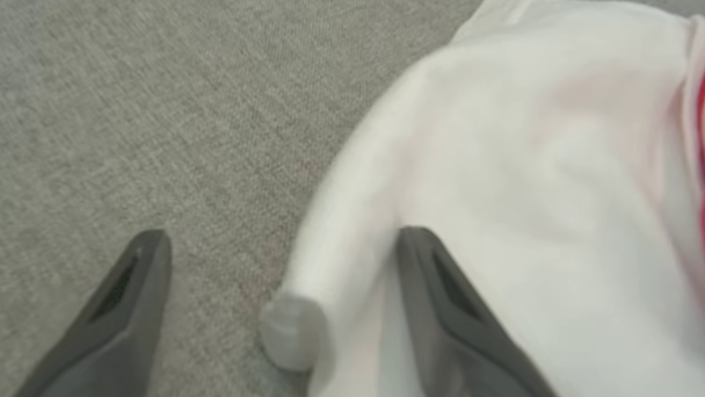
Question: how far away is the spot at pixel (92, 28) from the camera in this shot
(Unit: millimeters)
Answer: 134 millimeters

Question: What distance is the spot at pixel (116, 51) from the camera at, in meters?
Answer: 0.131 meters

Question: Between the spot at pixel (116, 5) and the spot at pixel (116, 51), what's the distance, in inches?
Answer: 0.7 inches

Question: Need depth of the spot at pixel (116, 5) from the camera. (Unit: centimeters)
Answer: 14.0 centimeters

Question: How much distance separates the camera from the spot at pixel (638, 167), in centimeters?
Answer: 11.8 centimeters

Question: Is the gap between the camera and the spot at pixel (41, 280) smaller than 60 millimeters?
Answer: no

